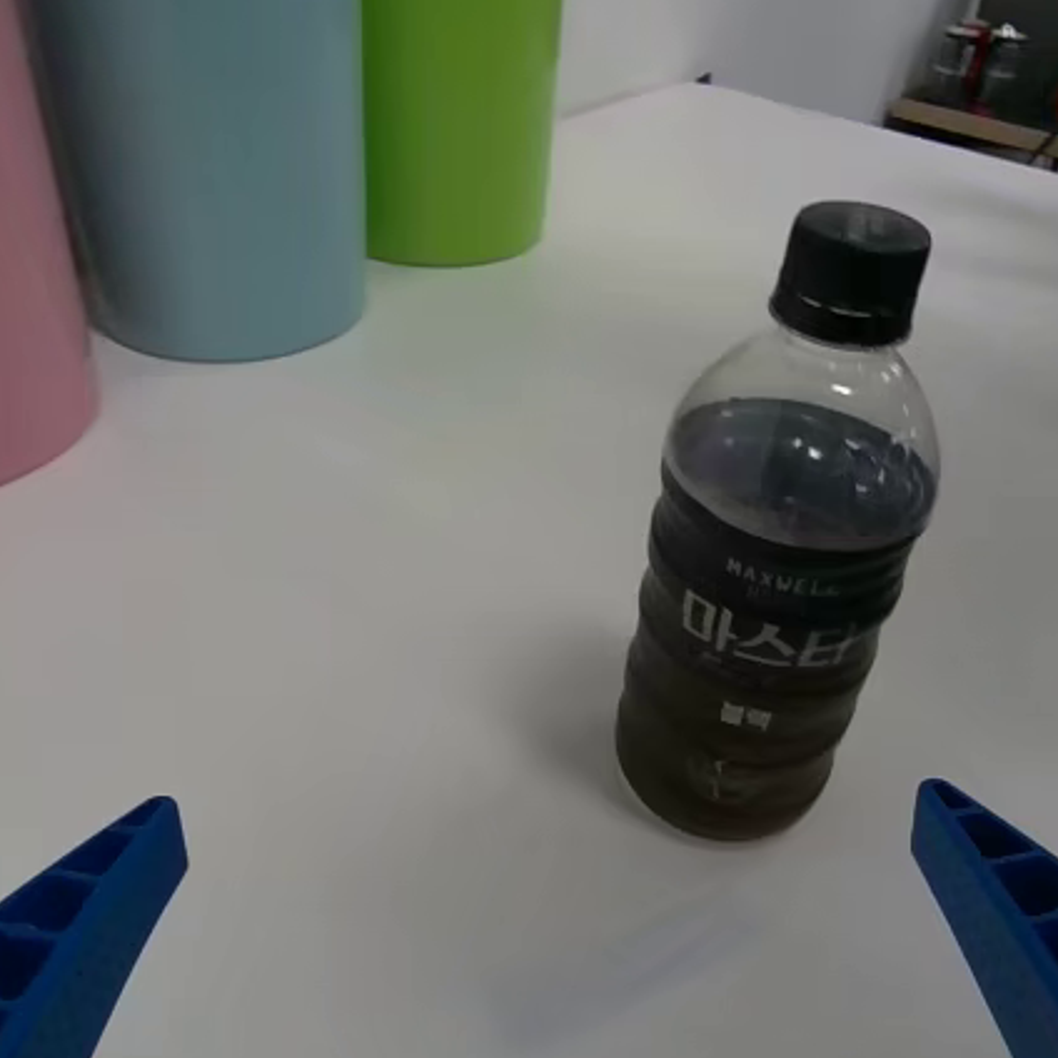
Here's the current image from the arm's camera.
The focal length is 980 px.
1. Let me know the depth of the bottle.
23.1cm
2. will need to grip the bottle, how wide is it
6.3cm
